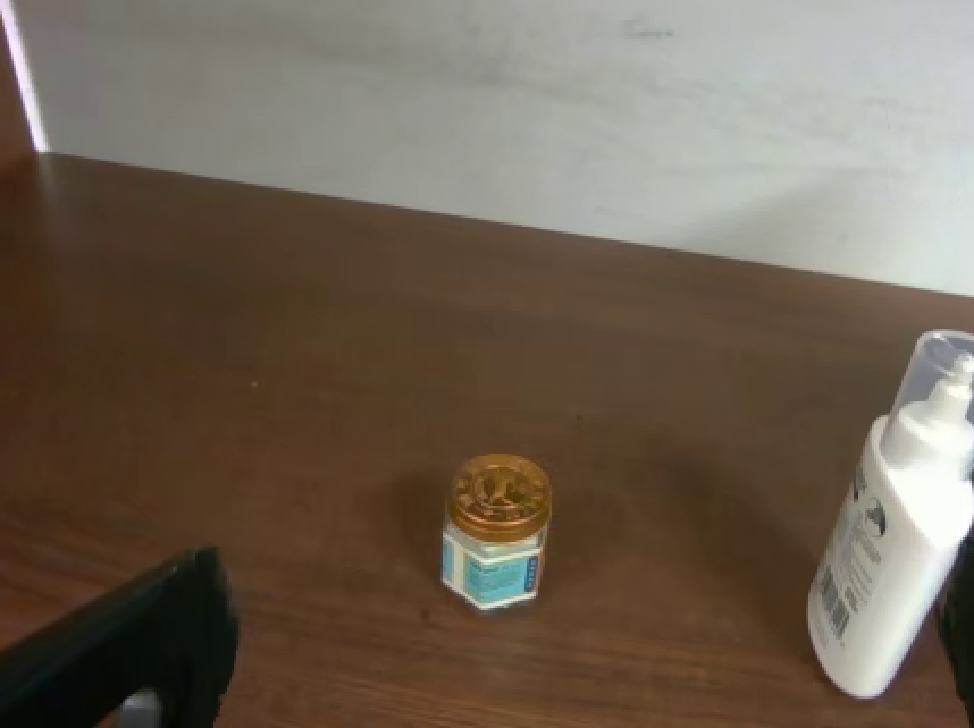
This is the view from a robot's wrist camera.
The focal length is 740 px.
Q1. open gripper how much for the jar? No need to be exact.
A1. 37 mm

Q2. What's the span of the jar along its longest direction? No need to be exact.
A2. 60 mm

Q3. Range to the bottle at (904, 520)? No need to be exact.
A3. 231 mm

